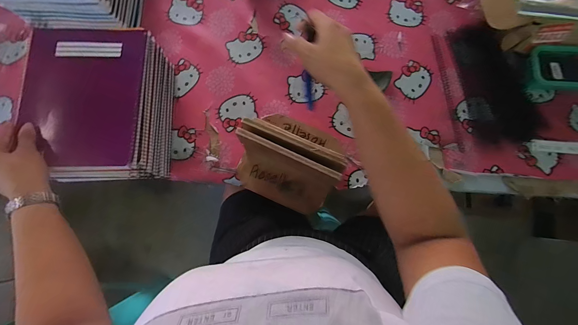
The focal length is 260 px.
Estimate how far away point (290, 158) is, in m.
0.422
